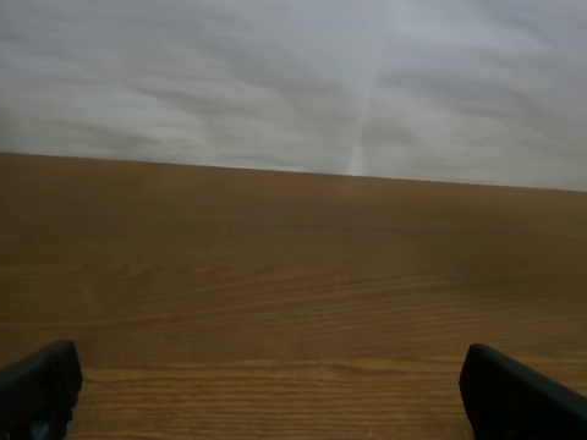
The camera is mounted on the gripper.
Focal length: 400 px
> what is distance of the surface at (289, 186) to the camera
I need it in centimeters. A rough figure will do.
The distance between the lens and the surface at (289, 186) is 60 centimetres.
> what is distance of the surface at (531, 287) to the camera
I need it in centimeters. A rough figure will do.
The distance between the lens and the surface at (531, 287) is 47 centimetres.
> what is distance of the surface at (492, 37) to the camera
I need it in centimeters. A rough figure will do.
The distance between the lens and the surface at (492, 37) is 60 centimetres.
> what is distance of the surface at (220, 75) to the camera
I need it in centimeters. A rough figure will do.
The distance between the lens and the surface at (220, 75) is 56 centimetres.
